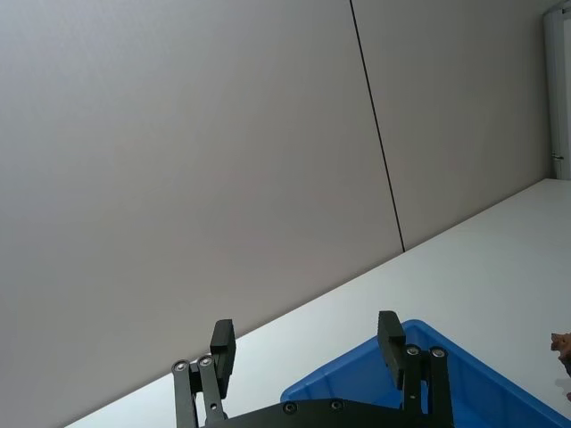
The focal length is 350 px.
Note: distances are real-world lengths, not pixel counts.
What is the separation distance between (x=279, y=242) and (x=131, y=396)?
1.066 ft

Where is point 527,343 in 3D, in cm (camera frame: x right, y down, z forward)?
(28.5, 16.0, 41.2)

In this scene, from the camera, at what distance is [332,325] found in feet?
1.78

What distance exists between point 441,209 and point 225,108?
473mm

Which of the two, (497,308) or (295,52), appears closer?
(497,308)

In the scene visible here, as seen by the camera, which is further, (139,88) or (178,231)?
(178,231)

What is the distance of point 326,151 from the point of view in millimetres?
592

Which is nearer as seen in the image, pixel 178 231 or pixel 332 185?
pixel 178 231

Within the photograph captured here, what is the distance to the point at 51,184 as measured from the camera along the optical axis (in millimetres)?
452

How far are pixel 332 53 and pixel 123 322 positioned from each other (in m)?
0.53

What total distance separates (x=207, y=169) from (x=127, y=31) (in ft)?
0.68

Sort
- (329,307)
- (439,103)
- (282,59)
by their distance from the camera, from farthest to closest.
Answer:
(439,103) → (329,307) → (282,59)

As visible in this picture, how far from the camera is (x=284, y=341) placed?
0.54 metres

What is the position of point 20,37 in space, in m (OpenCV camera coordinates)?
(-0.317, -0.205, 0.416)

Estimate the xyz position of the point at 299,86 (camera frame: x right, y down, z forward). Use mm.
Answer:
(19, -194, 553)

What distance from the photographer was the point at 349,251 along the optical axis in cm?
64.8

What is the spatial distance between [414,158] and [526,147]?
12.11 inches

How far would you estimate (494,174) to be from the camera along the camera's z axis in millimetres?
747

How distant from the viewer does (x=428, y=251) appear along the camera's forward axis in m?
0.65

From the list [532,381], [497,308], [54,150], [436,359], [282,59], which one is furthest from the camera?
[282,59]

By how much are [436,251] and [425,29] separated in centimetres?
39.7

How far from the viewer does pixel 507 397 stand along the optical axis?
296mm

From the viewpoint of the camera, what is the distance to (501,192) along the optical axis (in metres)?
0.77
